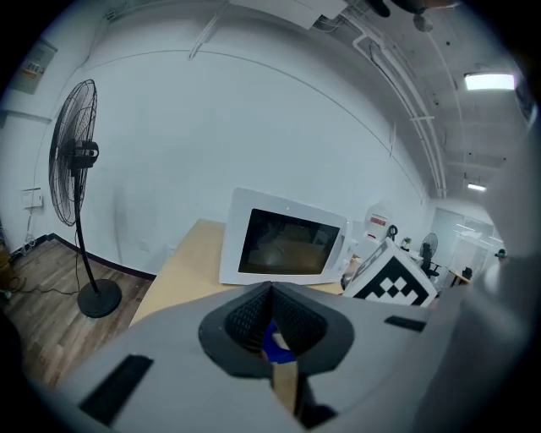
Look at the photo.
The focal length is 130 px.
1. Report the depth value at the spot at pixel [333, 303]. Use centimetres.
6.7 cm
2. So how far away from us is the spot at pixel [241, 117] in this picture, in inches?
32.1 in
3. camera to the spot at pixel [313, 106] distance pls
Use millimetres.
940 mm
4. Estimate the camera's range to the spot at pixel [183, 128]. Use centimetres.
71.9 cm
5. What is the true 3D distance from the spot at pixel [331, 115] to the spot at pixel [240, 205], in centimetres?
141.7 cm
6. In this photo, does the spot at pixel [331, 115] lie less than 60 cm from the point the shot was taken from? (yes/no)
No
